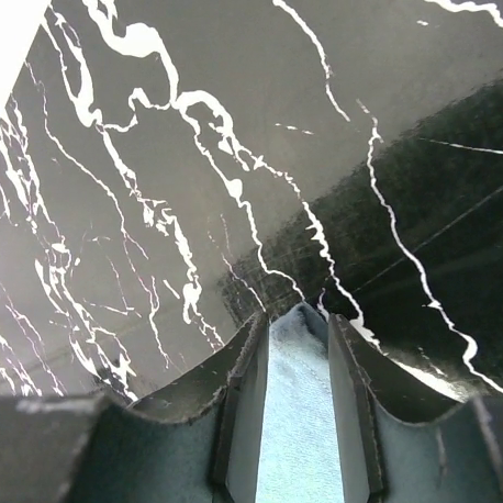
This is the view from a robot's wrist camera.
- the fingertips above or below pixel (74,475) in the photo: above
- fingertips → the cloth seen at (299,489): 8.7 centimeters
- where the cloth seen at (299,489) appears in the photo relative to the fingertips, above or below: below
